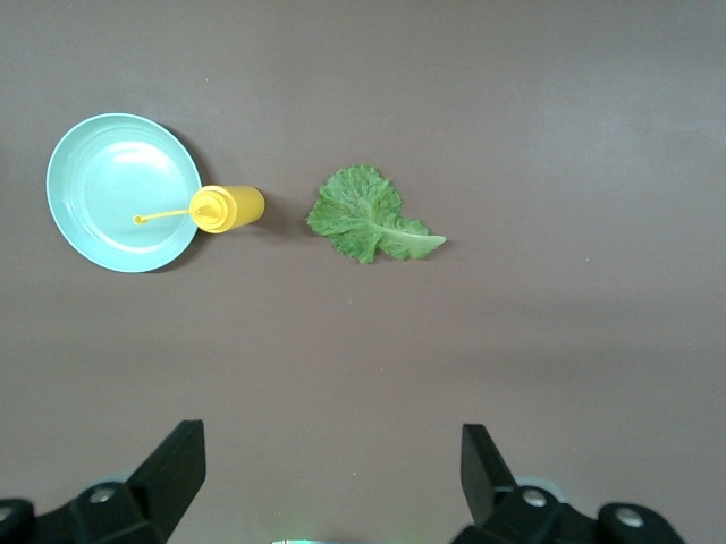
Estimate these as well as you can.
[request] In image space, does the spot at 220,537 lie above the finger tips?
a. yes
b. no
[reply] b.
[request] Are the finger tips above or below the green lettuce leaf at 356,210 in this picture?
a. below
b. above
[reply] a.
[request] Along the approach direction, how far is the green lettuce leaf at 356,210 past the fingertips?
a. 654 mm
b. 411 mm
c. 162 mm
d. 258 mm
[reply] b.
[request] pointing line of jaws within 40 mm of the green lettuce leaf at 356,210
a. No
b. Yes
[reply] a.
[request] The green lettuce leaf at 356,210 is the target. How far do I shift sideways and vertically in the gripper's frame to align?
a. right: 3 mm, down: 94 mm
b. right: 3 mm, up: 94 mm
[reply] b.
